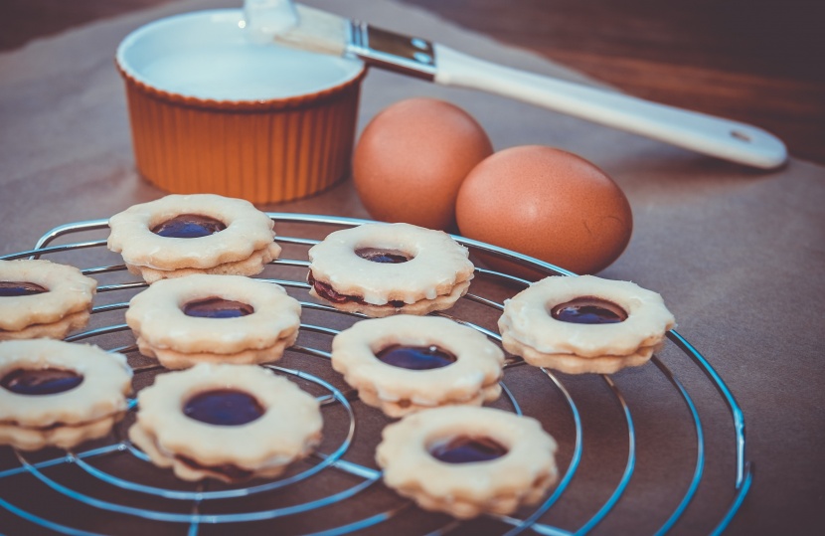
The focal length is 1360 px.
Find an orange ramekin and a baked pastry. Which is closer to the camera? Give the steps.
Orange ramekin: at (228, 123), depth ≈ 46.0 cm
Baked pastry: at (225, 423), depth ≈ 33.6 cm
Depths: 33.6 < 46.0
Answer: baked pastry
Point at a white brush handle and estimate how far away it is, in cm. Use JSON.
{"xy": [614, 110], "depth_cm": 50.7}
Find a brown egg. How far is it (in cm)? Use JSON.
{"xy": [546, 207], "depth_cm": 42.0}
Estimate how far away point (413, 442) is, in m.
0.331
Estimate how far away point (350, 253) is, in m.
0.391
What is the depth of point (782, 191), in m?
0.523
